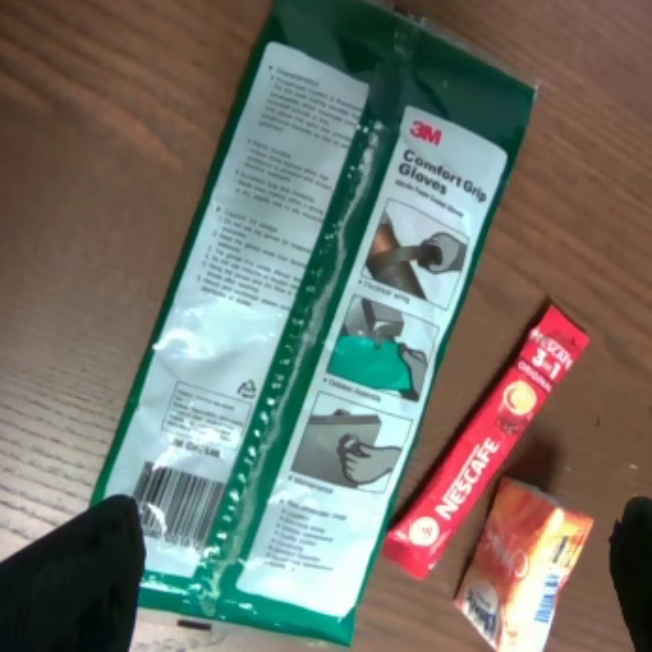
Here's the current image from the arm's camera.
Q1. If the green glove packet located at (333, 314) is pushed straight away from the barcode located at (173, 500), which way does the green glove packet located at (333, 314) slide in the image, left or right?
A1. right

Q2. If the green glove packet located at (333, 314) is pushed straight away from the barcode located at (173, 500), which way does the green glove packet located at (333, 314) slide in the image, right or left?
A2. right

